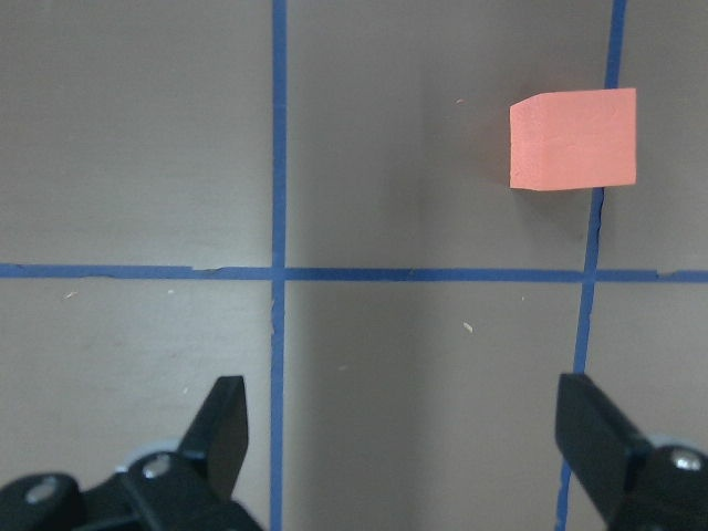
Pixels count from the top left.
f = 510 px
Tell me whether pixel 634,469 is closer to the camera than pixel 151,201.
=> Yes.
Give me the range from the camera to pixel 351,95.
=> It's 37.3 centimeters away.
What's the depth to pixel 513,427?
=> About 40.9 centimeters from the camera.
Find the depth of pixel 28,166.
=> About 36.6 centimeters.
